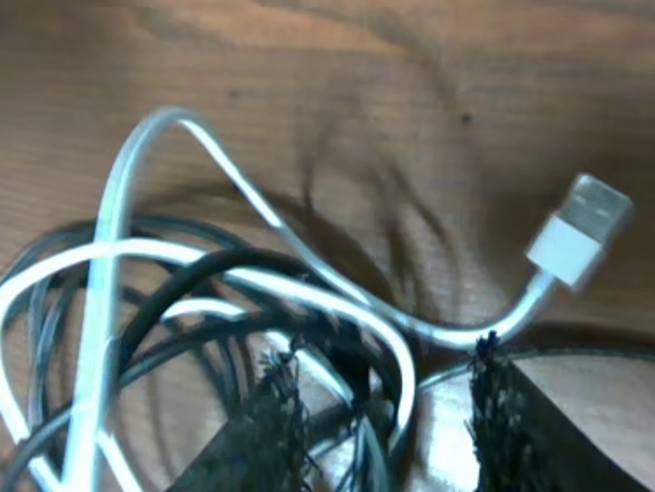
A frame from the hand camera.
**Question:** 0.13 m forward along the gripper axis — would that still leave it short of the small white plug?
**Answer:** No

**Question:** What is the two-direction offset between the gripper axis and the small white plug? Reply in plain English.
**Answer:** Approximately 0.057 m to the right and 0.006 m up.

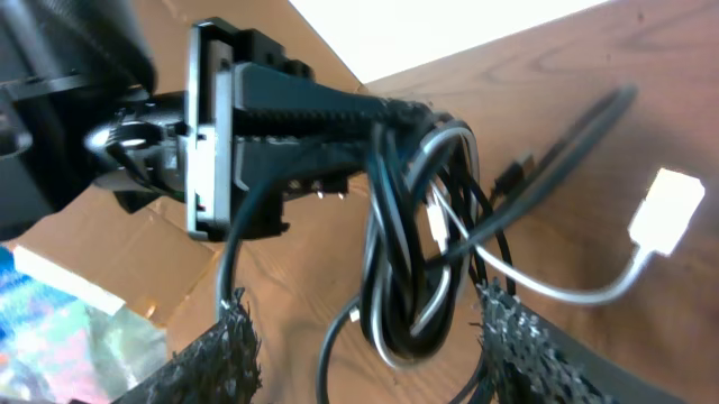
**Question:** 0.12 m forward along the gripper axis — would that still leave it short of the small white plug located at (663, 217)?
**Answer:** Yes

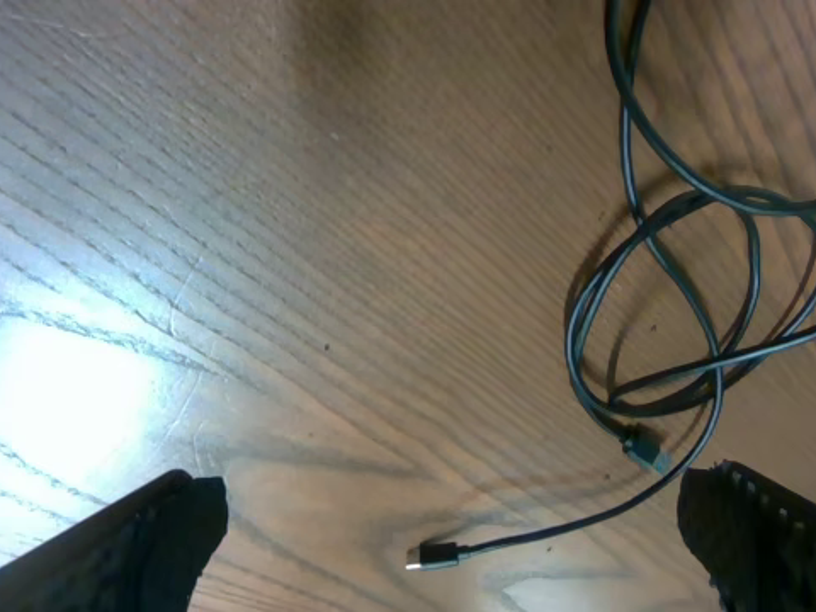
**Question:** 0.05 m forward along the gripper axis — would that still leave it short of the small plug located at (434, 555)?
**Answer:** Yes

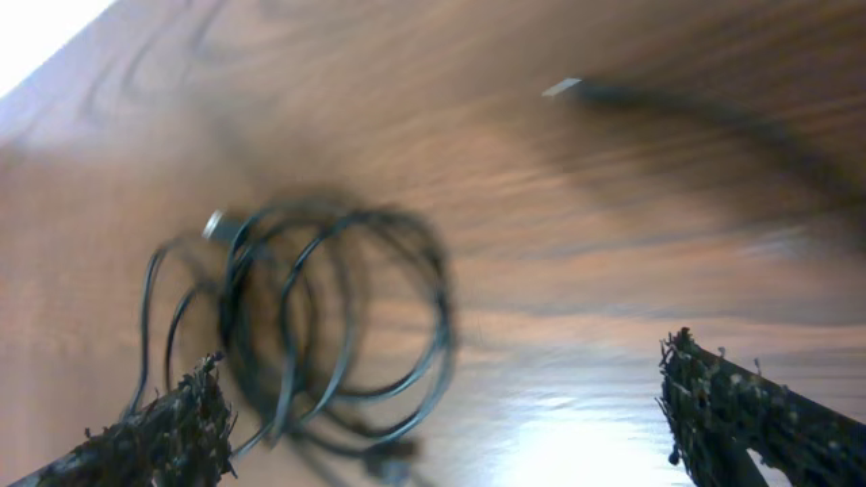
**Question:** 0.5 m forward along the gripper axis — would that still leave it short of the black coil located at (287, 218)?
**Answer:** No

